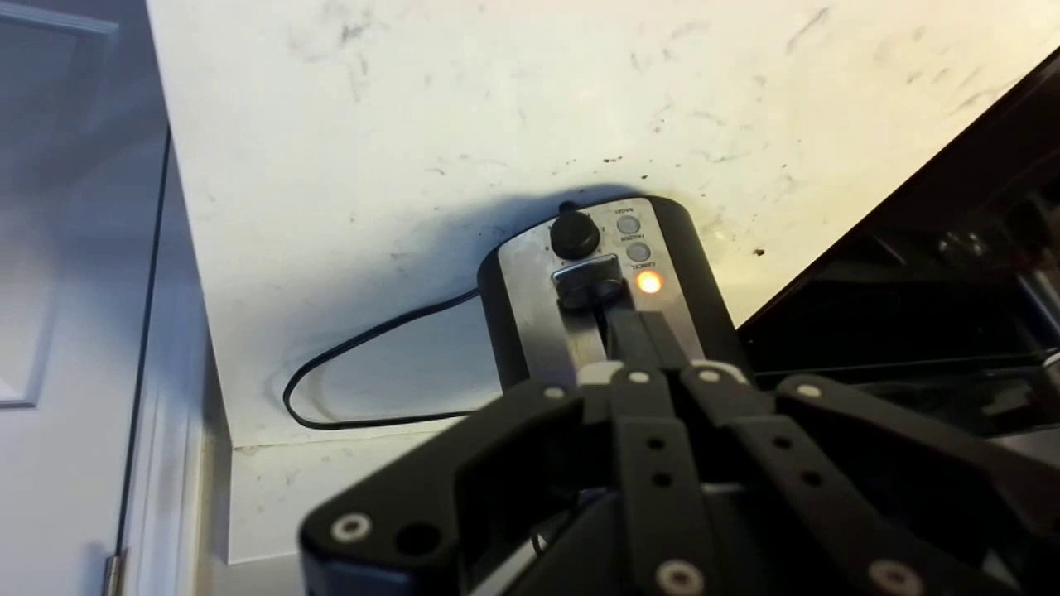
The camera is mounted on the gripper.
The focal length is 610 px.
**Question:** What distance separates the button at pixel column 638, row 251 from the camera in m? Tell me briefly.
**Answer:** That's 0.33 m.

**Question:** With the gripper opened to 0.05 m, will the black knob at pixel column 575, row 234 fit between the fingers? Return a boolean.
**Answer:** True

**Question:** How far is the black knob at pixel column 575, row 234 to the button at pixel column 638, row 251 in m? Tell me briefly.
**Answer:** ~0.04 m

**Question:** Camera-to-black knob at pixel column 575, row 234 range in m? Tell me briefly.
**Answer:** Roughly 0.33 m from the viewpoint.

